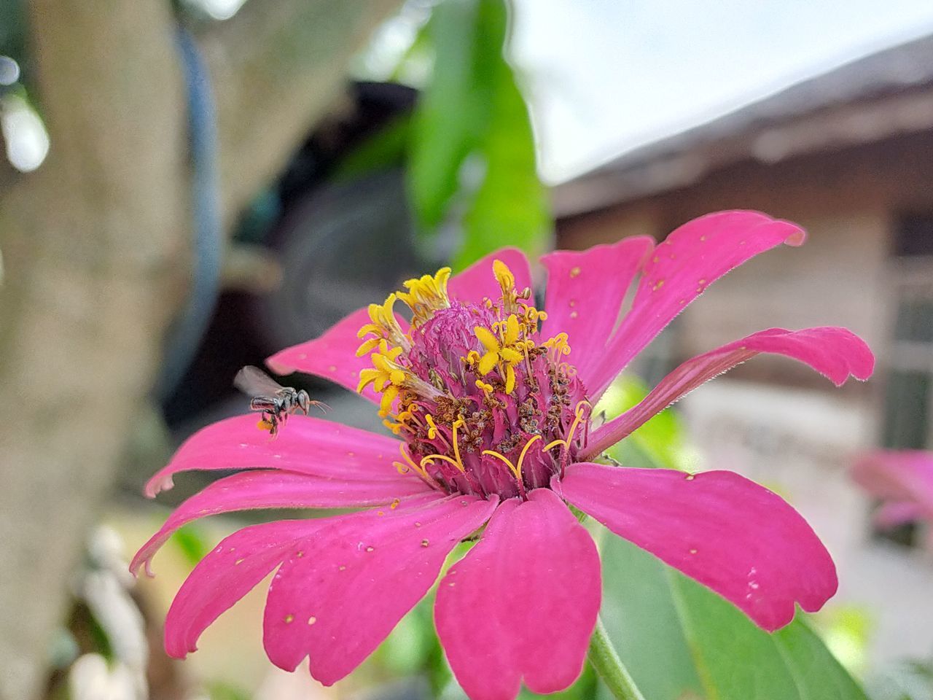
the flower disc florets camera distance = 92 mm
deeper object, the point at (44, 187) vs the small bee = The point at (44, 187)
range to the point at (199, 108) = 128 mm
the pink petal at (275, 497) camera distance = 79 mm
